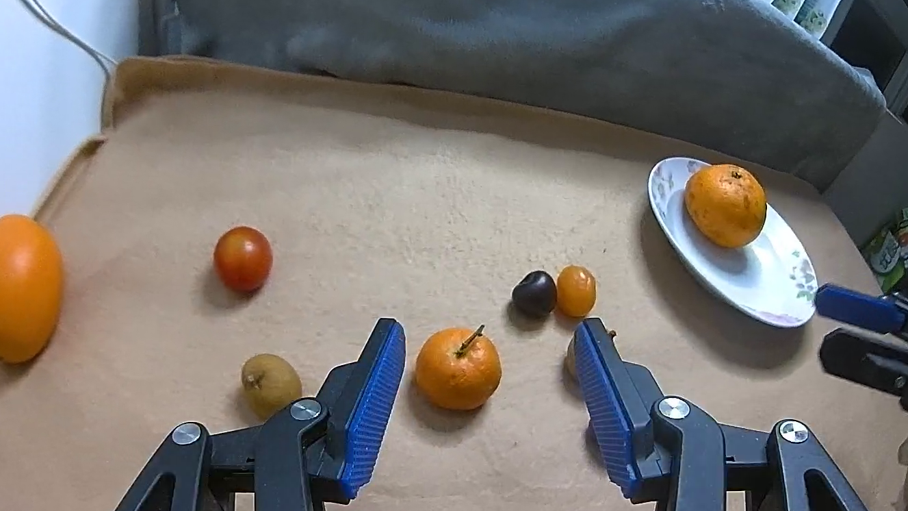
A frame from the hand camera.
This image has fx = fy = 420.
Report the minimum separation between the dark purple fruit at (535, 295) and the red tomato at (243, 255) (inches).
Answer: 5
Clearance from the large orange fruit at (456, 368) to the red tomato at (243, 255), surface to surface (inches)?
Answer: 3
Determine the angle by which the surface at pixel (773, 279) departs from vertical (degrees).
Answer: 63
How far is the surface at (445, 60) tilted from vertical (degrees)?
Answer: 8
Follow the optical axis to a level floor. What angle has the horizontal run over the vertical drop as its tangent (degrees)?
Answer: 41
